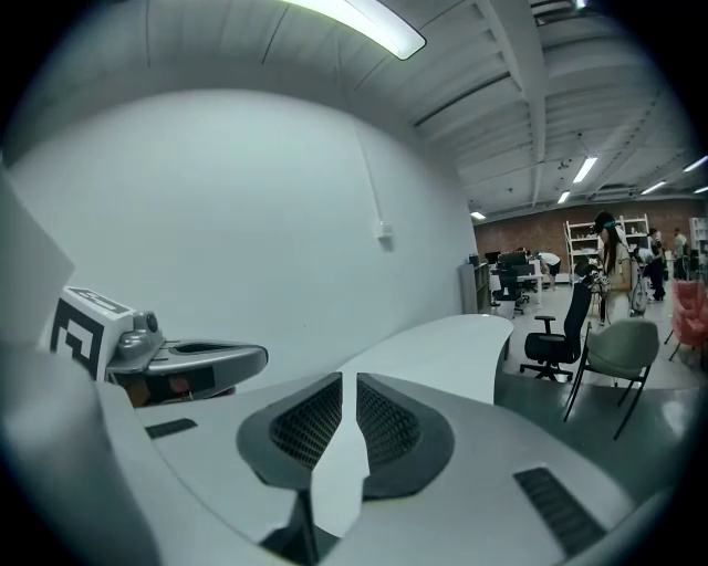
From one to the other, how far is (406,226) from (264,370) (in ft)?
3.521

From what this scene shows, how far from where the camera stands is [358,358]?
0.721 meters

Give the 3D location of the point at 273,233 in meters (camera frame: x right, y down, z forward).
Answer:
(-0.283, -0.205, 0.565)

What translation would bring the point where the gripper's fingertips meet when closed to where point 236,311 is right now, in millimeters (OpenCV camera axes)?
(-372, 18, 382)

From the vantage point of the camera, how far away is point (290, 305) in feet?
1.957

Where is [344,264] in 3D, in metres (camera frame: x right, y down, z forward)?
(-0.030, -0.111, 0.737)

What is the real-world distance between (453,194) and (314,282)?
189.7cm

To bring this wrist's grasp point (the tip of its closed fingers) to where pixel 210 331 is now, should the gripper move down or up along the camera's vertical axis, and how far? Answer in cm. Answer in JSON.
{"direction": "down", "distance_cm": 8.0}

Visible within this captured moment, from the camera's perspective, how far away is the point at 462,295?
1511 mm

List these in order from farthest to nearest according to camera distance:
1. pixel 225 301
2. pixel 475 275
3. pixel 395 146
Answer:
pixel 475 275 > pixel 395 146 > pixel 225 301

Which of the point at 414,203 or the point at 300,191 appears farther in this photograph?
the point at 414,203

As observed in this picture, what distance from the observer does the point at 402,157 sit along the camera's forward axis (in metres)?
1.042

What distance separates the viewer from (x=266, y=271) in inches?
21.65

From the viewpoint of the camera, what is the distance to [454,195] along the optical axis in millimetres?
1586

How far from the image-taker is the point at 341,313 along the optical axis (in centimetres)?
72.0

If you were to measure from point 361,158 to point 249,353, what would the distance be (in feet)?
3.486

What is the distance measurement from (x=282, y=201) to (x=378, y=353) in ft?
2.513

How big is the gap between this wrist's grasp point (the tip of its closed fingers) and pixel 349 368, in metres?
0.613

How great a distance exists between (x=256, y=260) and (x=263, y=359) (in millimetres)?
481

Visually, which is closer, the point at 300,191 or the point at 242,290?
the point at 242,290

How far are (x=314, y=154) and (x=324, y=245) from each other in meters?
0.461

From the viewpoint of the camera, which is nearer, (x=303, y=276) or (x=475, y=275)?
(x=303, y=276)

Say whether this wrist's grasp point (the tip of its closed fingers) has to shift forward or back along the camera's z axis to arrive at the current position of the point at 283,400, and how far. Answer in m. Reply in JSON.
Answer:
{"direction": "back", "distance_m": 0.040}

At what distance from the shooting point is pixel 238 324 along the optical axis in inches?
19.30

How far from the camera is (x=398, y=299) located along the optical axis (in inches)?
37.02

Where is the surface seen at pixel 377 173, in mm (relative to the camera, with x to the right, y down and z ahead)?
(159, -701, 880)

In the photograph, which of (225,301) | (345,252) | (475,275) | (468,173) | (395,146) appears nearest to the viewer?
(225,301)
